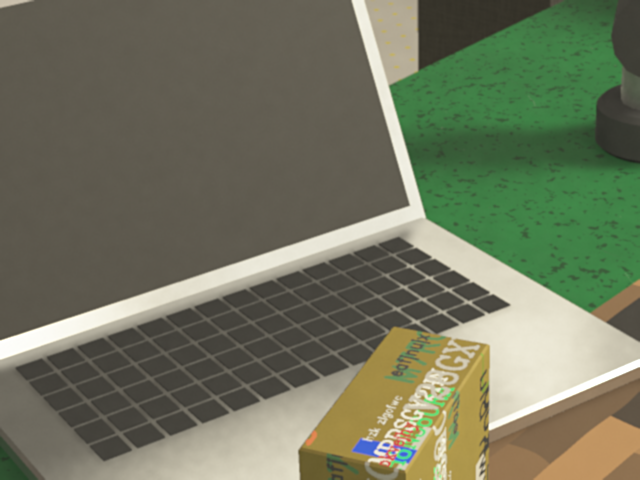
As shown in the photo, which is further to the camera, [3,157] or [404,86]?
[404,86]

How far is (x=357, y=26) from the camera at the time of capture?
992 millimetres

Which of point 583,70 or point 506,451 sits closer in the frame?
point 506,451

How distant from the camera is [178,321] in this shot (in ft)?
2.93

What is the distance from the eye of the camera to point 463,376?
0.53m

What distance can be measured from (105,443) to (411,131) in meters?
0.46

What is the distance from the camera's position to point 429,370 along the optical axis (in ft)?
1.75

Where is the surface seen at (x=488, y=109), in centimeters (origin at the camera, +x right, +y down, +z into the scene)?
(13.2, -10.2, 120.3)

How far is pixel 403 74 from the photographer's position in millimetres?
3190

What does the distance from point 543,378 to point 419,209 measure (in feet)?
0.69

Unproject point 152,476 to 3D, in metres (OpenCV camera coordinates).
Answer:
(-0.083, 0.117, 0.759)

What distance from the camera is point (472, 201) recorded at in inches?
41.57

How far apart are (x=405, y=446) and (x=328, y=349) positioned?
0.37 meters

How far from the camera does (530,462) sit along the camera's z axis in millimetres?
777

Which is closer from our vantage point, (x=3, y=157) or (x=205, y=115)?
(x=3, y=157)

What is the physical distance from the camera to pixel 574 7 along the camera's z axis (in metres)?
1.42

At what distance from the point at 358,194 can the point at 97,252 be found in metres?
0.18
